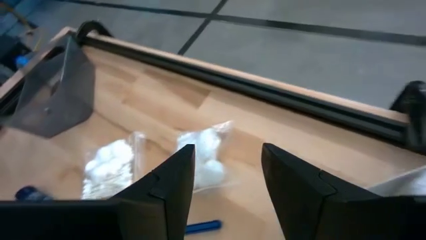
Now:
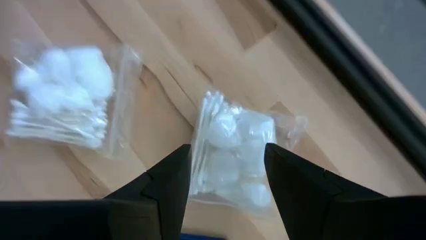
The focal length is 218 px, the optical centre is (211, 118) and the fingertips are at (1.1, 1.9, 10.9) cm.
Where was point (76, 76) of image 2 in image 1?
[113, 155]
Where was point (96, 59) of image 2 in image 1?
[121, 144]
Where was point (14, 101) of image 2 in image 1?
[84, 180]
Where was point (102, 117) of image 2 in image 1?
[128, 171]
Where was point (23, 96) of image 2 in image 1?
[88, 175]
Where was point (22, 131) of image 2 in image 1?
[89, 196]
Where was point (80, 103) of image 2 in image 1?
[116, 168]
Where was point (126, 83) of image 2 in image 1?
[138, 151]
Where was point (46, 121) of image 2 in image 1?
[100, 185]
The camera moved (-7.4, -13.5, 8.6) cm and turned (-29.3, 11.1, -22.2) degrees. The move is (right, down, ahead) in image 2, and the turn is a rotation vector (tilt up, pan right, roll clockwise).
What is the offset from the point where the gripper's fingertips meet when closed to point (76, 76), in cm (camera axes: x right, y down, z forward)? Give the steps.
Same point in image 1: (113, 155)
Lens distortion: small
Corrected for the turn = (113, 155) rotated by (29.3, -11.1, 22.2) degrees = (59, -21)
Parallax in y = -21 - 76 = -97 px
Pixels from centre = -21 - 118 = -139 px
Depth = (focal length * move down - pixels from centre * move ahead) / parallax = (218 * (-13.5) - (-139) * 8.6) / (-97) = (-2943 - (-1195.4)) / (-97) = -1747.6 / (-97) = 18.0 cm
Right of the camera ≈ -11.4 cm
Down from the camera ≈ -3.5 cm
Offset = (right, down, depth) - fingertips = (-11.4, -3.5, 18.0) - (1.1, 1.9, 10.9) = (-12.5, -5.4, 7.1) cm
Would the fingertips close on that exact spot? no
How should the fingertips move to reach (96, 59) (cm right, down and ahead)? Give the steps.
Same point in image 1: (121, 144)
Lens distortion: small
Corrected for the turn = (121, 144) rotated by (29.3, -11.1, 22.2) degrees = (72, -31)
Parallax in y = -31 - 59 = -90 px
Pixels from centre = -31 - 118 = -149 px
Depth = (focal length * move down - pixels from centre * move ahead) / parallax = (218 * (-13.5) - (-149) * 8.6) / (-90) = (-2943 - (-1281.4)) / (-90) = -1661.6 / (-90) = 18.5 cm
Right of the camera = (x - centre x) * depth / focal length = (96 - 211) * 18.5 / 218 = -9.8 cm
Down from the camera = (y - centre y) * depth / focal length = (59 - 118) * 18.5 / 218 = -5.0 cm
Offset = (right, down, depth) - fingertips = (-9.8, -5.0, 18.5) - (1.1, 1.9, 10.9) = (-10.9, -6.9, 7.6) cm
Would the fingertips close on that exact spot? no
